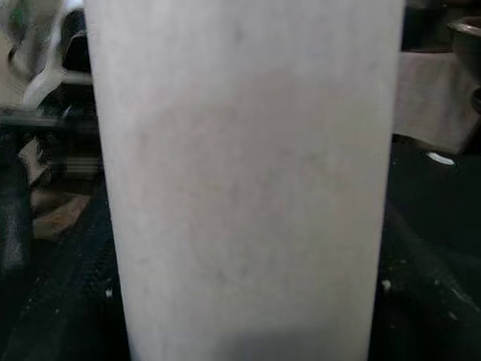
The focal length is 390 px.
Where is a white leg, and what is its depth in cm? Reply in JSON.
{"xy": [247, 132], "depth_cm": 4.9}
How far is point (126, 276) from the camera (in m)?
0.057
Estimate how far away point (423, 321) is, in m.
0.055
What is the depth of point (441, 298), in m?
0.057
